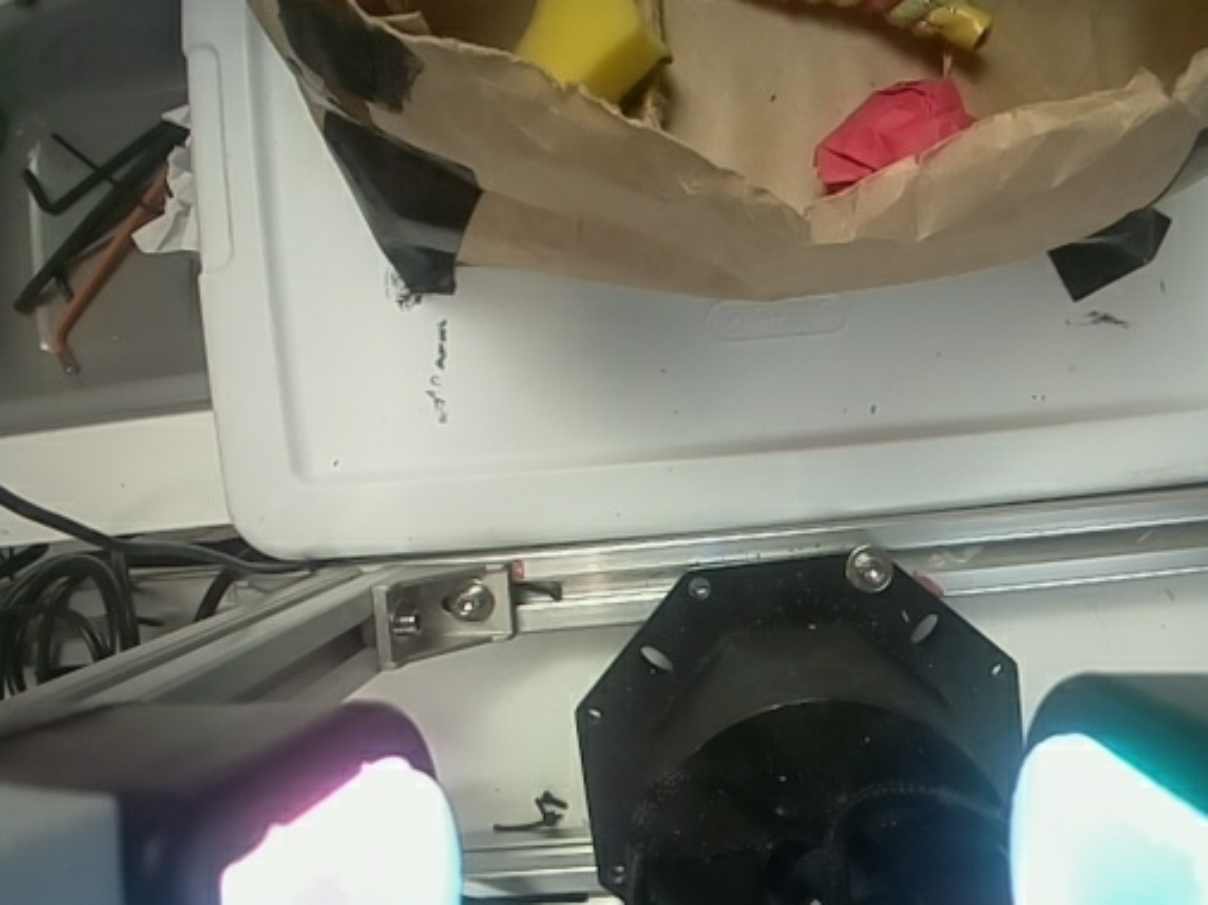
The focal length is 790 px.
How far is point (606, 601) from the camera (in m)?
0.293
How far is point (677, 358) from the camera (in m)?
0.286
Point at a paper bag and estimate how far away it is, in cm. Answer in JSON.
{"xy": [1152, 46], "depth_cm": 26.0}
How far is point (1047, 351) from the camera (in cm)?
28.3
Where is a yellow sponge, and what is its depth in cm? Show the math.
Location: (589, 36)
Edges: (537, 6), (666, 57)
Span in pixels = √((666 − 537)² + (57 − 6)²) = 139 px
Actual span ≈ 4.5 cm
Depth = focal length × actual span / span in pixels = 790 × 4.5 / 139 = 25.6 cm
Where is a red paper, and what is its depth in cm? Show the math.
Location: (901, 120)
Edges: (814, 165), (959, 93)
Span in pixels = √((959 − 814)² + (165 − 93)²) = 162 px
Actual span ≈ 5.2 cm
Depth = focal length × actual span / span in pixels = 790 × 5.2 / 162 = 25.4 cm
